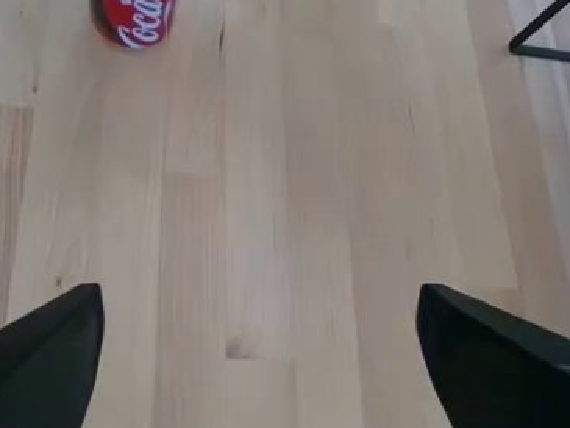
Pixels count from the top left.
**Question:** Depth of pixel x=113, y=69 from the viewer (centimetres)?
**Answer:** 37.7 cm

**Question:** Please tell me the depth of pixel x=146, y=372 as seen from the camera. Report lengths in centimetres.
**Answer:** 31.1 cm

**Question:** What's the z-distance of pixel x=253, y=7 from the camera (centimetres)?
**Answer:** 44.0 cm

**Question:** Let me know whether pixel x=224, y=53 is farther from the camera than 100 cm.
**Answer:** No

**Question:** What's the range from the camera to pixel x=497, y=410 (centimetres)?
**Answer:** 8.6 cm

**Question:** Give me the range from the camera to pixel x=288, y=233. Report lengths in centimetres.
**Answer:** 37.7 cm

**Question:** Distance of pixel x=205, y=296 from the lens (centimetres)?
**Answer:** 34.1 cm

